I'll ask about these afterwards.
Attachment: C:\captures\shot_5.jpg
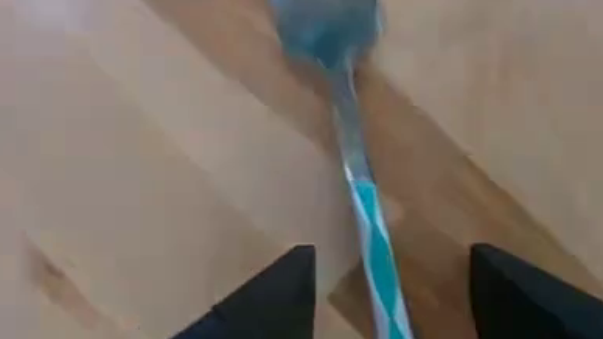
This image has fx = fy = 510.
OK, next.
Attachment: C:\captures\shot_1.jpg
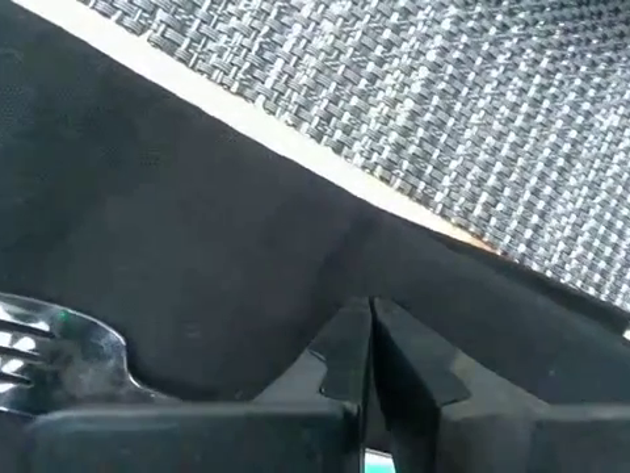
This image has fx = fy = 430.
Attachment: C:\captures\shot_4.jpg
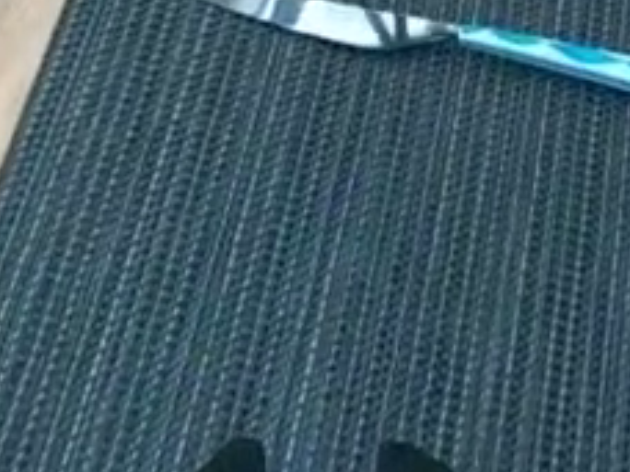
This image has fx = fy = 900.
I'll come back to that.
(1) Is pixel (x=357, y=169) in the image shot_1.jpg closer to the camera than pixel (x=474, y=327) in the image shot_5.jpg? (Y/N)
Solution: N
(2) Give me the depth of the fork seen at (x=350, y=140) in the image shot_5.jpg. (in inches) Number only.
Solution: 4.5
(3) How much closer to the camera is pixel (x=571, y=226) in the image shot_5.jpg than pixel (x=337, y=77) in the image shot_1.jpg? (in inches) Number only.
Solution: 0.9
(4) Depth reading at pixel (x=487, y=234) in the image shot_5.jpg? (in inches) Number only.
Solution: 4.2
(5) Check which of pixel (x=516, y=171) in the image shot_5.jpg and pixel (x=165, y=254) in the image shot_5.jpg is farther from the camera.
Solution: pixel (x=165, y=254) in the image shot_5.jpg
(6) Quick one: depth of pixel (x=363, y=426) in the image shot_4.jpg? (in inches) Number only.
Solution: 12.5
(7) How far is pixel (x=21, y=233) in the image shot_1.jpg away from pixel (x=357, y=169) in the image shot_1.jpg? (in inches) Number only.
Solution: 3.7
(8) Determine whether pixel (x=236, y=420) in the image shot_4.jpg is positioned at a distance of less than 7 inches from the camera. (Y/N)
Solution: N
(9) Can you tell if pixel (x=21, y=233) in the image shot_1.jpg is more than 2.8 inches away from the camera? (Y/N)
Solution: Y
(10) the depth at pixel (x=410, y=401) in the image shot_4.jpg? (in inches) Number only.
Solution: 12.8
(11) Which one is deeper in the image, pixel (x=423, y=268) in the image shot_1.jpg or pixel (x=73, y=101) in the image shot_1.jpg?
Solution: pixel (x=423, y=268) in the image shot_1.jpg
